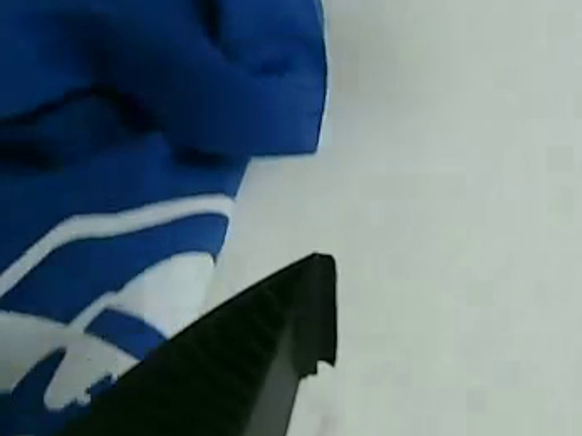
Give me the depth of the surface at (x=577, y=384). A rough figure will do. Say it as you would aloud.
twenty-two centimetres
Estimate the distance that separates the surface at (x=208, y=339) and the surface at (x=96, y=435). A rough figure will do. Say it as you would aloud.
two centimetres
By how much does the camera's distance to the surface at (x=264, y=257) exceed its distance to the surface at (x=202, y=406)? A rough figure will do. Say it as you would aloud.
thirteen centimetres
